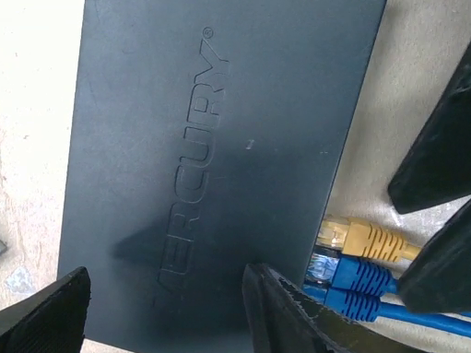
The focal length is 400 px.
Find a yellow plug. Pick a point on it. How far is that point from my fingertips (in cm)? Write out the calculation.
Where the fingertips would meet: pixel (173, 271), depth: about 14.8 cm
Yellow plug: pixel (366, 240), depth: about 14.9 cm
Ahead = object depth - fingertip depth = 14.9 - 14.8 = 0.1 cm
Right of the fingertips: about 7.3 cm
Down from the fingertips: about -1.2 cm
Straight-line distance = sqrt(ahead^2 + right^2 + down^2) = sqrt(0.1^2 + 7.3^2 + (-1.2)^2) = 7.4 cm
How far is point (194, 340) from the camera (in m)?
0.16
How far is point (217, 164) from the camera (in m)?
0.14
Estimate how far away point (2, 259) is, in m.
0.20
